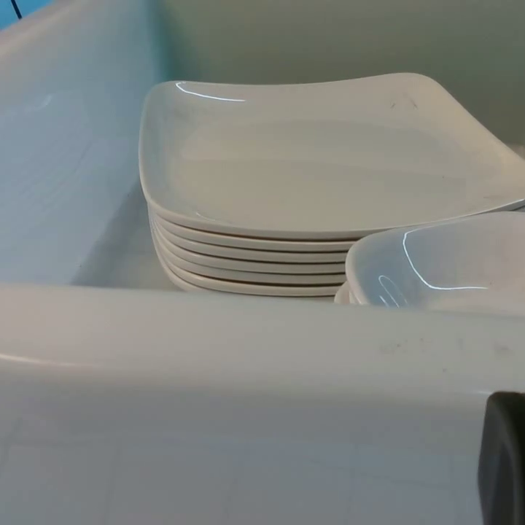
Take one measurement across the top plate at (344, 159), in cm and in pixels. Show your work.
Actual span ~ 24.4 cm
Edges: (140, 164), (512, 151)
Span in pixels = sqrt((512 - 140)**2 + (164 - 151)**2) = 372 px
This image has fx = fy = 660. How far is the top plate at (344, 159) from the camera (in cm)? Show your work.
Distance = focal length * actual span / span in pixels = 660 * 24.4 / 372 = 43.3 cm
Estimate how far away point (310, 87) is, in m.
0.547
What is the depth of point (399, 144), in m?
0.475
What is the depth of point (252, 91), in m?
0.539
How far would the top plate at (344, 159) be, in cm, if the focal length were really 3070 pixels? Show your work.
Distance = focal length * actual span / span in pixels = 3070 * 24.4 / 372 = 201.4 cm
